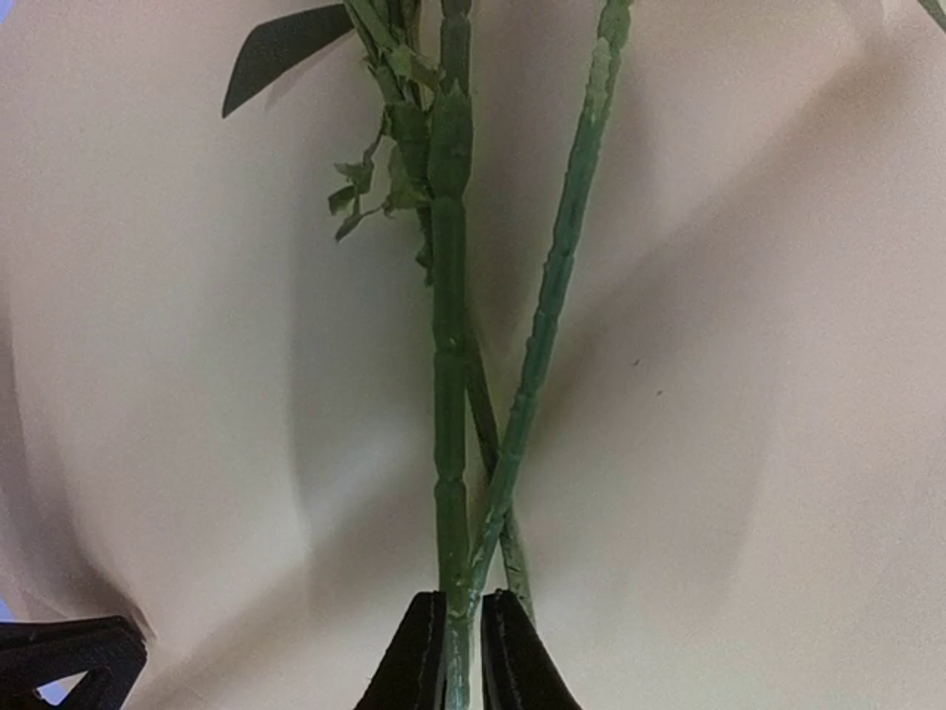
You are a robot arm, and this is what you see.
the dark leaf @ (x=287, y=40) horizontal offset from tool tip - Left: 4.7 cm.
the dark leaf @ (x=287, y=40) vertical misalignment, end effector frame - Up: 11.1 cm.
